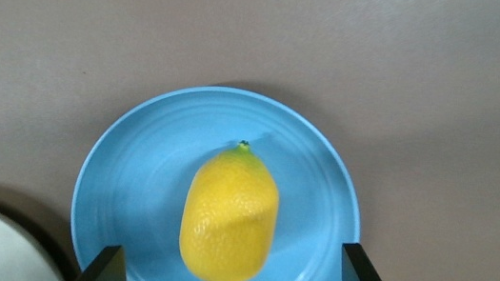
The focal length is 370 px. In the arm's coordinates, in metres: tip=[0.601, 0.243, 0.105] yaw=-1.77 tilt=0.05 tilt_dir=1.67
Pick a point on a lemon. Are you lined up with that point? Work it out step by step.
Lemon: pixel (228, 228)
Spot straight below the gripper: (242, 208)
Error right in the image ≈ -0.009 m
Error up in the image ≈ -0.010 m
Image right, in the arm's axes = (cos(yaw), sin(yaw)) = (cos(-1.77), sin(-1.77)) = (-0.198, -0.980)
Image up, in the arm's axes = (-sin(yaw), cos(yaw)) = (0.980, -0.198)
Move = error right × image right + error up × image up = -0.009 × (-0.198, -0.980) + (-0.010) × (0.980, -0.198) = (-0.008, 0.011) m
New position = tip + move = (0.601, 0.243) + (-0.008, 0.011) = (0.593, 0.254) m
Distance to move = √((-0.008)² + 0.011²) = 0.014 m
Lined up (within 0.02 m)? 0.014 < 0.02, so yes
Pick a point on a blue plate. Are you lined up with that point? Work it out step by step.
Blue plate: pixel (138, 170)
Spot straight below the gripper: (242, 208)
Error right in the image ≈ -0.078 m
Error up in the image ≈ 0.009 m
Image right, in the arm's axes = (cos(yaw), sin(yaw)) = (cos(-1.77), sin(-1.77)) = (-0.198, -0.980)
Image up, in the arm's axes = (-sin(yaw), cos(yaw)) = (0.980, -0.198)
Move = error right × image right + error up × image up = -0.078 × (-0.198, -0.980) + 0.009 × (0.980, -0.198) = (0.024, 0.075) m
New position = tip + move = (0.601, 0.243) + (0.024, 0.075) = (0.625, 0.318) m
Distance to move = √(0.024² + 0.075²) = 0.079 m
Lined up (within 0.02 m)? 0.079 ≥ 0.02, so no
